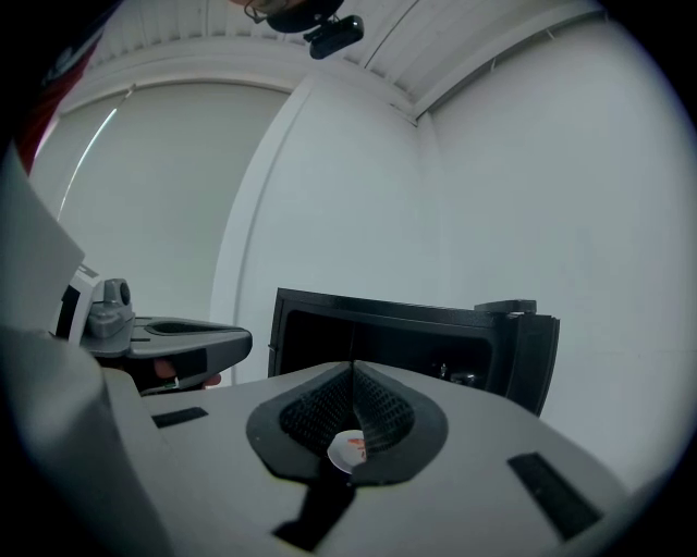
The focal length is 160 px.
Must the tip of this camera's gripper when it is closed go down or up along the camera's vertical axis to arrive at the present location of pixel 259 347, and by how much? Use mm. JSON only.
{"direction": "down", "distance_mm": 222}

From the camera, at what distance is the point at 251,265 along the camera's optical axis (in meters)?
0.615

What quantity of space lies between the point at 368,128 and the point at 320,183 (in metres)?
0.798

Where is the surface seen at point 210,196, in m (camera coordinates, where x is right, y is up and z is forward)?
(-0.802, 0.480, 0.720)

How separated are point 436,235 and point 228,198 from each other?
131.3cm

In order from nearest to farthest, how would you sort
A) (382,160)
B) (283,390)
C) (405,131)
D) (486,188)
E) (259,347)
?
(283,390), (259,347), (486,188), (382,160), (405,131)

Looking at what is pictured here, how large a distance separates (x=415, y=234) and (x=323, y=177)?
679 millimetres

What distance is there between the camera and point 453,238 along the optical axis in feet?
2.923

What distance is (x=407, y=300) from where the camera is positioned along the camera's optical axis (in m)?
0.935

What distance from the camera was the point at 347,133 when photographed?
3.094 ft

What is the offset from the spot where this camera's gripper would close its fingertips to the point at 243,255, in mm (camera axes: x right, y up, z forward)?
(-428, 153, 495)

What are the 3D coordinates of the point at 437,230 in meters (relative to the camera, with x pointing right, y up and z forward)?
(0.586, 0.332, 1.005)

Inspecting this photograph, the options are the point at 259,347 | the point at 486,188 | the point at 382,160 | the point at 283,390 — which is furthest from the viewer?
the point at 382,160

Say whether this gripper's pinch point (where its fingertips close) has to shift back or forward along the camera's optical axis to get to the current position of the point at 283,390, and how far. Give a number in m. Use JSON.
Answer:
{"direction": "back", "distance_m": 0.041}

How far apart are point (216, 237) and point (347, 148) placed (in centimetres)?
97.3

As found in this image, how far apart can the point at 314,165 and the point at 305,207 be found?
0.285m

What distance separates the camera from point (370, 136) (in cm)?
103.6

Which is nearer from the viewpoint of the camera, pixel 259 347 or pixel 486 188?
pixel 259 347

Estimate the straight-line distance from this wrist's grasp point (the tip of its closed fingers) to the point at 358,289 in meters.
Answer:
0.701

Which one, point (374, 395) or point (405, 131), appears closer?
point (374, 395)

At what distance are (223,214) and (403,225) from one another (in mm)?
1081

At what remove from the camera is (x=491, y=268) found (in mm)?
670

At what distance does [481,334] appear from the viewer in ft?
0.579

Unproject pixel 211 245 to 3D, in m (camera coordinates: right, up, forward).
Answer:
(-0.733, 0.182, 0.715)

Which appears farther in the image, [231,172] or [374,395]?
[231,172]

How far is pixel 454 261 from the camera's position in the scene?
86.6cm

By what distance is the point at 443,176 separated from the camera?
99.1cm
